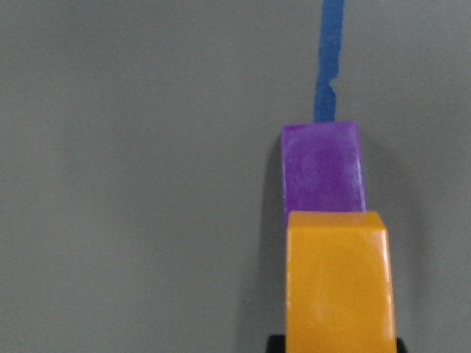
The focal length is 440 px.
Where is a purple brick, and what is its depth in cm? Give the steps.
Location: (322, 163)
Edge pixels: (282, 175), (361, 167)
Size in the image = √((361 − 282)² + (175 − 167)²) = 79 px
Real size ≈ 3.1 cm
Distance = focal length × real size / size in the image = 440 × 3.1 / 79 = 17.3 cm
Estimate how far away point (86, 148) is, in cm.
20.8
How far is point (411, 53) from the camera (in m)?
0.200
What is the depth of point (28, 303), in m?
0.209
